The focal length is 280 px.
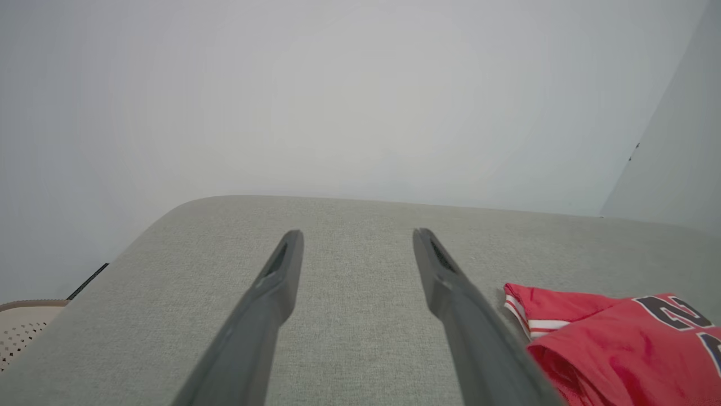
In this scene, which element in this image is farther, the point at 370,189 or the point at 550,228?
the point at 370,189

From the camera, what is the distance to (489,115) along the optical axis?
1.897ft

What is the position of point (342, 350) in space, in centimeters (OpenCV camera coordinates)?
(-1.3, 12.9, 22.7)

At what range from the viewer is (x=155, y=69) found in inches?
18.74

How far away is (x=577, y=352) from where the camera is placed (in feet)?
0.660

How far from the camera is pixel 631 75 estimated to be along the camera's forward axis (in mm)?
553

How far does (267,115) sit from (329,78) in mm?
144

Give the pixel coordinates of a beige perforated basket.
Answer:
(22,326)

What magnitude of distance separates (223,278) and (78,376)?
12.9cm

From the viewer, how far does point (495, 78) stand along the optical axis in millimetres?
538

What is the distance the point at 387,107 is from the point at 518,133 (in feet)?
0.994

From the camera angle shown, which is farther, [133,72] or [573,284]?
[133,72]

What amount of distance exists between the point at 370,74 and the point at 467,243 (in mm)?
355

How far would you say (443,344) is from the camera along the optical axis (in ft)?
0.759

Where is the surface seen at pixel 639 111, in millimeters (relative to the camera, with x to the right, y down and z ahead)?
(647, -190, 598)

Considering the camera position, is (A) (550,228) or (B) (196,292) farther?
(A) (550,228)

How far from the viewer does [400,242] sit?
1.141 ft

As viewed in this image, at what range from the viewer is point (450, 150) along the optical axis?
2.010ft
